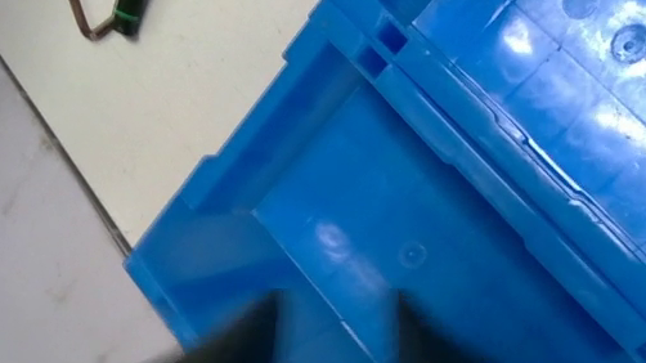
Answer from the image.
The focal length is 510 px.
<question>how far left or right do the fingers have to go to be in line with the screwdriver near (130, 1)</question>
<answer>15.2 cm left</answer>
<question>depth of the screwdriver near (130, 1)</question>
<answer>34.4 cm</answer>
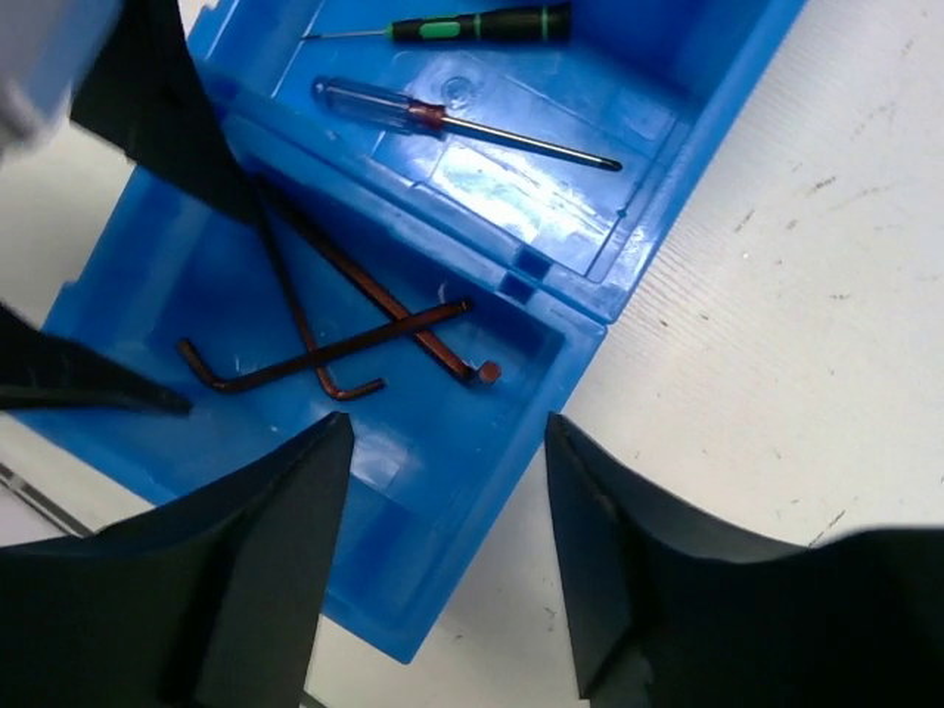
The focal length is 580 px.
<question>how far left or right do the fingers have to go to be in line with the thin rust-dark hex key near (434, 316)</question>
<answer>1.5 cm left</answer>
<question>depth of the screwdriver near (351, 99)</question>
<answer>31.3 cm</answer>
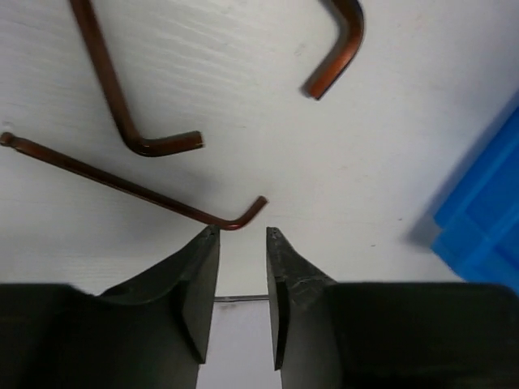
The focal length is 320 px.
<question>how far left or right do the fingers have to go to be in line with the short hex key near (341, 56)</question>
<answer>5.1 cm right</answer>
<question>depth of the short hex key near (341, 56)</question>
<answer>16.6 cm</answer>
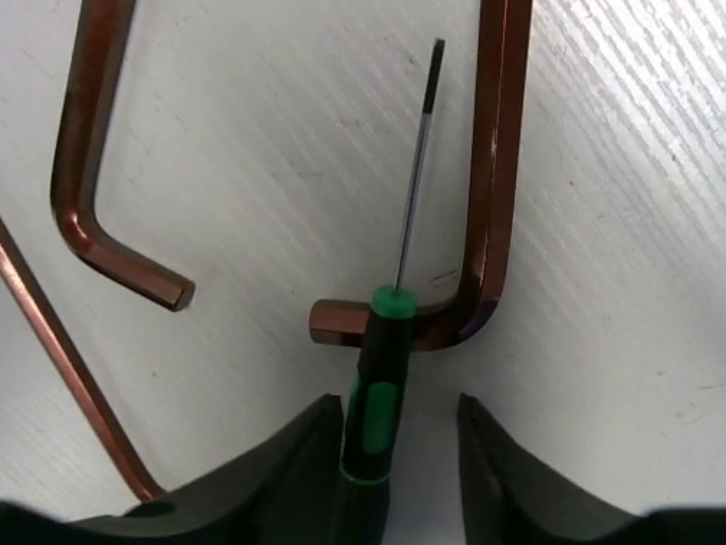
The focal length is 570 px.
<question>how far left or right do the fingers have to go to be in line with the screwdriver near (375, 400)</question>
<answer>0.4 cm left</answer>
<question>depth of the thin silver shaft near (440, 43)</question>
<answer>11.5 cm</answer>
